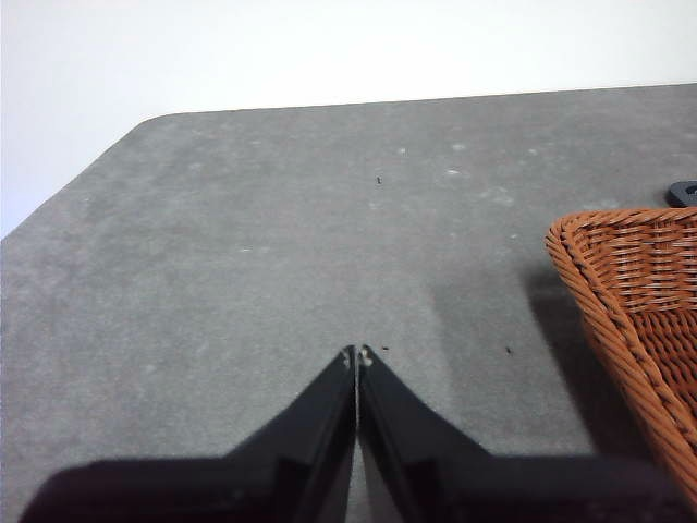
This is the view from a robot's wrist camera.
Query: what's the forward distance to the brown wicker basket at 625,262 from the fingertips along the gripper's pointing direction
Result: 165 mm.
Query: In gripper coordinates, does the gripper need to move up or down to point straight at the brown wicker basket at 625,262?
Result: Down.
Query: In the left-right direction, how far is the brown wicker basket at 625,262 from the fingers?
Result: Right 162 mm.
